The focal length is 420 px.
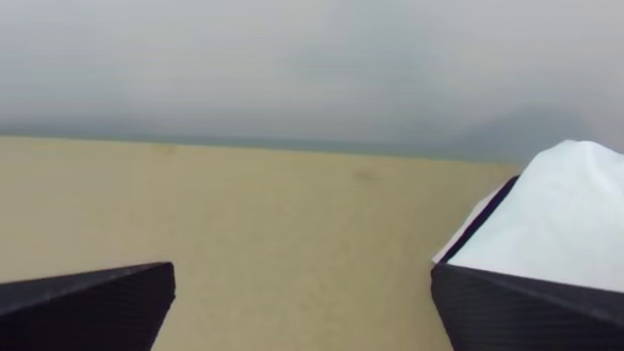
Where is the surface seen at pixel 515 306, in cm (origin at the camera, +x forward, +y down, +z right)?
(7.1, 2.5, 3.9)

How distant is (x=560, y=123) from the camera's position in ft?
1.968

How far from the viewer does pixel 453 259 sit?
0.381 metres

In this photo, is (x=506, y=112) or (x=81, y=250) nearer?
(x=81, y=250)

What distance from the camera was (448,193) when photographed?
21.63 inches

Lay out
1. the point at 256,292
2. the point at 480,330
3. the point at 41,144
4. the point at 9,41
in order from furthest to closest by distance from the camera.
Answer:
the point at 41,144 > the point at 9,41 > the point at 256,292 > the point at 480,330

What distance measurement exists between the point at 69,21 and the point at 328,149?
1.492 feet

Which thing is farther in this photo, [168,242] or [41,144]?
[41,144]

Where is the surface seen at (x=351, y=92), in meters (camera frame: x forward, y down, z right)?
(0.594, -0.118, 0.057)

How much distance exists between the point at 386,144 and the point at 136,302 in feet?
1.996

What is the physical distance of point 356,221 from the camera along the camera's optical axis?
0.529 meters

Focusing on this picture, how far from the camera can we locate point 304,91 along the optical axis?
0.600m

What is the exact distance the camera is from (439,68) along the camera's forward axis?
551 mm

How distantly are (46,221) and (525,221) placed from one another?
62.1cm

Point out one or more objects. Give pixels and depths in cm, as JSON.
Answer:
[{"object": "white cloth", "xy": [602, 222], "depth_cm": 32.5}]

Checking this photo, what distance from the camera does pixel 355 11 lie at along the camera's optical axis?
0.499 m

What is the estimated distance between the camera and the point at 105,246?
51.2 cm

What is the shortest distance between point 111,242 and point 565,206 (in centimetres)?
53.9
